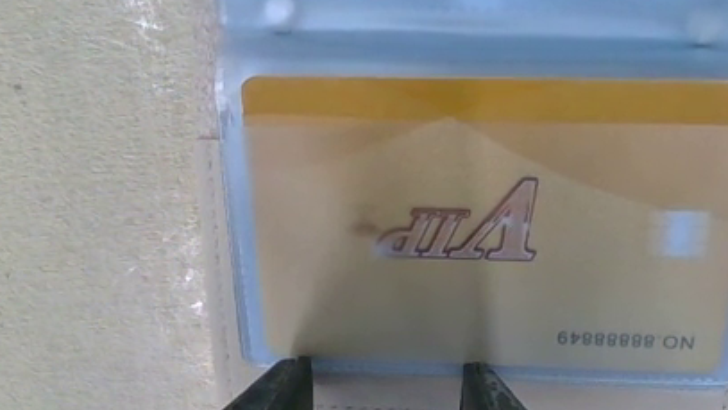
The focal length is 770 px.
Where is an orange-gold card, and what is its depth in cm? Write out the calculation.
Location: (505, 217)
Edges: (498, 364), (502, 79)
Size in pixels = sqrt((502 - 498)**2 + (364 - 79)**2) = 285 px
Physical size ~ 5.3 cm
Distance from the camera = focal length * physical size / size in pixels = 770 * 5.3 / 285 = 14.3 cm
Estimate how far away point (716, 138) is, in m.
0.128
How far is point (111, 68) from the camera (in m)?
0.143
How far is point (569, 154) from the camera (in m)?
0.130
